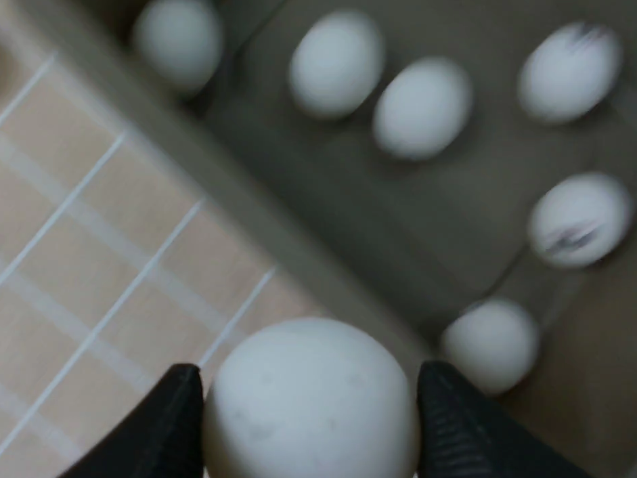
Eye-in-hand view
Camera distance of the surface at (156, 457)?
A) 5 cm B) 8 cm C) 3 cm
B)
distance from camera to the surface at (144, 317)?
A) 28 cm B) 48 cm
A)
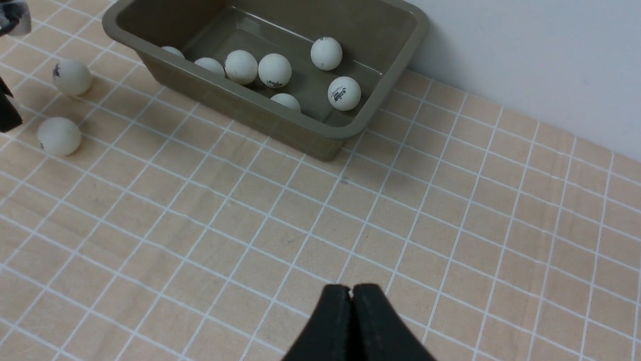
Camera distance of the surface at (174, 29)?
A) 61 cm B) 88 cm
A)
distance from camera to the surface at (572, 106)?
A) 215 cm B) 58 cm C) 112 cm D) 30 cm
B)
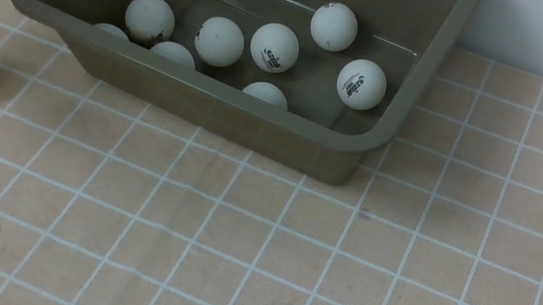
Camera distance of the surface at (229, 301)?
A) 49 cm B) 35 cm
A)
distance from camera to the surface at (416, 109)?
A) 60 cm B) 258 cm C) 535 cm D) 125 cm
A)
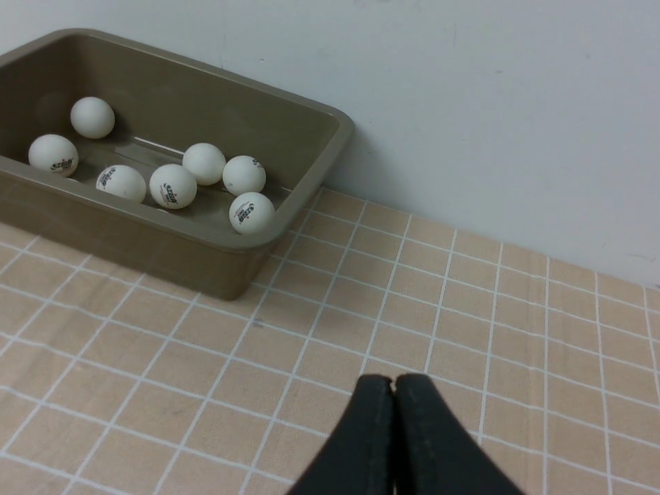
Camera distance of the surface at (141, 172)?
A) 114 cm B) 61 cm C) 33 cm D) 18 cm
B)
distance from camera to the surface at (611, 374)?
A) 35 cm B) 25 cm C) 17 cm D) 50 cm
D)
